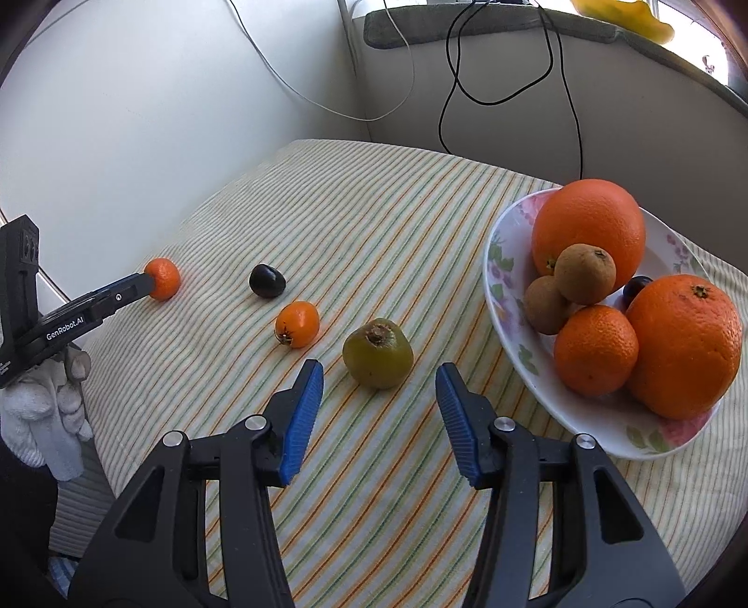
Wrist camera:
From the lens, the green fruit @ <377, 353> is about 12 cm away.
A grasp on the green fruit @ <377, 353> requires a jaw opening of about 3 cm.
